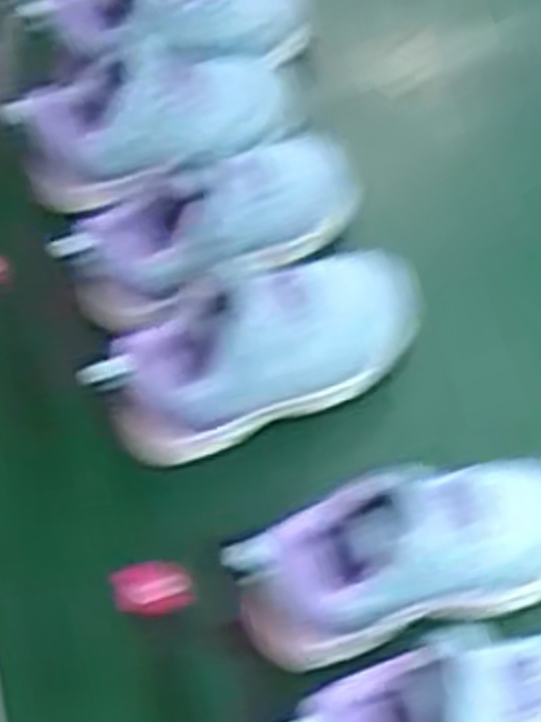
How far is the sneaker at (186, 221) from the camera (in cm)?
66.8
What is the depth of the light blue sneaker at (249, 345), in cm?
62.4
